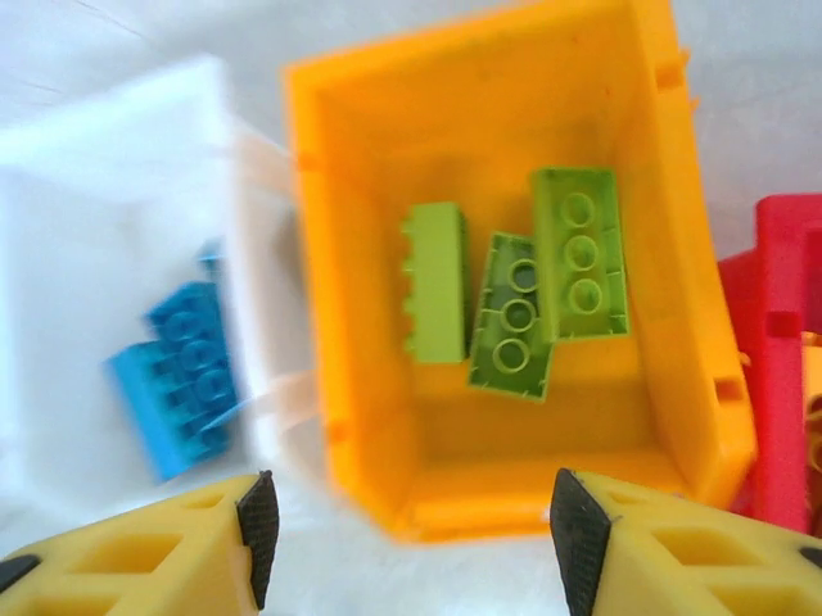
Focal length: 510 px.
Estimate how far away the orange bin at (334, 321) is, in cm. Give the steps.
True size: about 11.8 cm
Edge pixels: (312, 300), (711, 244)
Size in the image = sqrt((711 - 312)^2 + (300 - 244)^2) = 403 px
Distance from the camera = focal length * true size / size in the image = 510 * 11.8 / 403 = 14.9 cm
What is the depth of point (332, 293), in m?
0.164
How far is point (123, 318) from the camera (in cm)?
25.9
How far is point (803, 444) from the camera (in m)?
0.129
